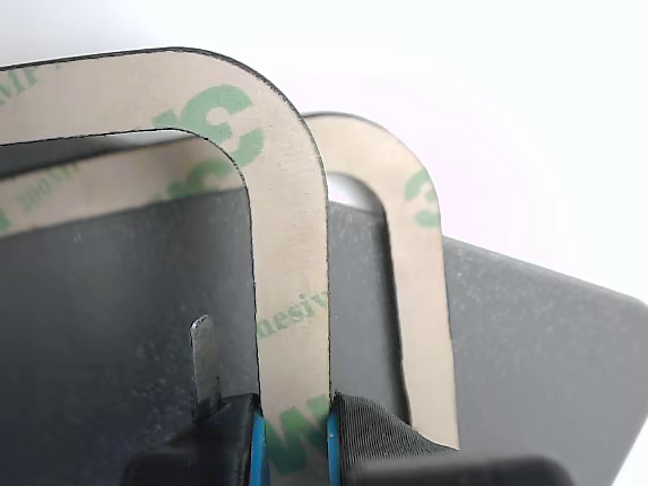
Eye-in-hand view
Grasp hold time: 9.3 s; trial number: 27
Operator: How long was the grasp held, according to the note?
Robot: 9.3 s
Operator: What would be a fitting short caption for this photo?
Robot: Gripper holding an adhesive-backed frame
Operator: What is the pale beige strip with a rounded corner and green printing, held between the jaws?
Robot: It is part of a flat frame with printed adhesive backing.
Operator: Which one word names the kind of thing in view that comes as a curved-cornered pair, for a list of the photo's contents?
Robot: Frames
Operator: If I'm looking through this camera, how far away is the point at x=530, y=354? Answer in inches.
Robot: approximately 6.8 in
